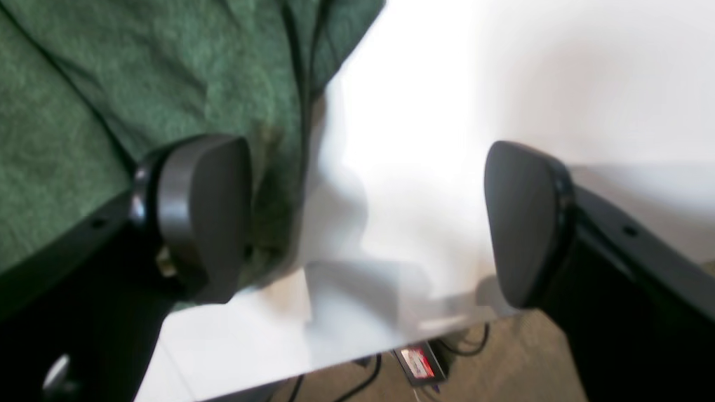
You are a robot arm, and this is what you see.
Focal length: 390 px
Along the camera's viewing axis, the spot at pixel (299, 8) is 11.3 centimeters out.
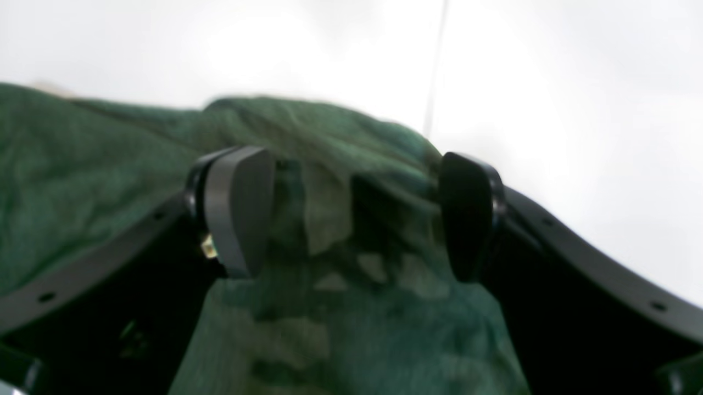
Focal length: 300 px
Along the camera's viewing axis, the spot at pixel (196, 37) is 16.2 centimeters out.
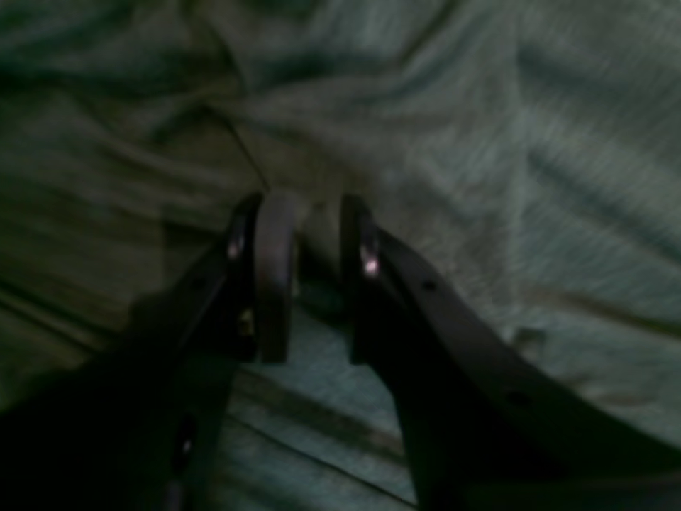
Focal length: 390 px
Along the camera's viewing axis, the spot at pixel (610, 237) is 14.3 centimeters out.
